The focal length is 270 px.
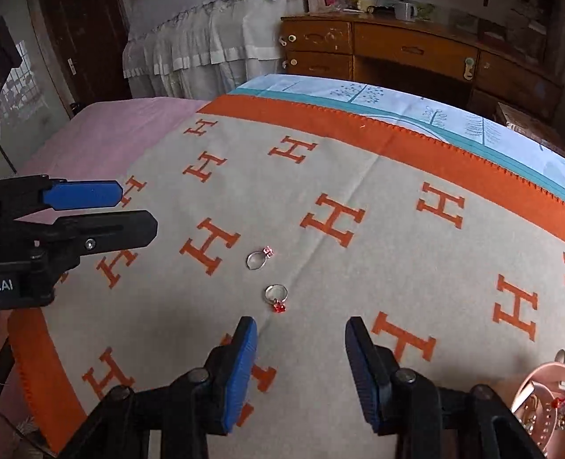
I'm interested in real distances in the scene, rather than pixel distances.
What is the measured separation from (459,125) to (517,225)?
19.4cm

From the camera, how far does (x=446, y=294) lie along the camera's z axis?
0.164m

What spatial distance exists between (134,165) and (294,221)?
0.914 ft

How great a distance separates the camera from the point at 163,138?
0.389 m

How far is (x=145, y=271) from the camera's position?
220 millimetres

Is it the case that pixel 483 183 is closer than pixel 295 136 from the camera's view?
Yes

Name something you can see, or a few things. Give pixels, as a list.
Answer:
- small silver ring [561, 354]
- red-stone ring [276, 295]
- pink-stone ring [258, 258]

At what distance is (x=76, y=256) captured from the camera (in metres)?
0.091

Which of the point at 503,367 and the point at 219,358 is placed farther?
the point at 503,367

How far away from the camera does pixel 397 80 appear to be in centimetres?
94.1

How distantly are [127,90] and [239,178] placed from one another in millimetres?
2853

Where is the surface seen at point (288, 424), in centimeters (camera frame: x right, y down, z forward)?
(0.2, 11.4, 12.9)

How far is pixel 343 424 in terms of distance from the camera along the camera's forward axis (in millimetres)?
124

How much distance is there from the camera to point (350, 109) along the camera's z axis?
358 millimetres

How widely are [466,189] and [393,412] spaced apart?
250mm

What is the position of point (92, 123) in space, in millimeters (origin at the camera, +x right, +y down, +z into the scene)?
(-941, -543, 1017)

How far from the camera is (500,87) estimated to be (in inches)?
24.52

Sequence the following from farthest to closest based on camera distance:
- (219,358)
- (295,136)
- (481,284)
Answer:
(295,136), (481,284), (219,358)
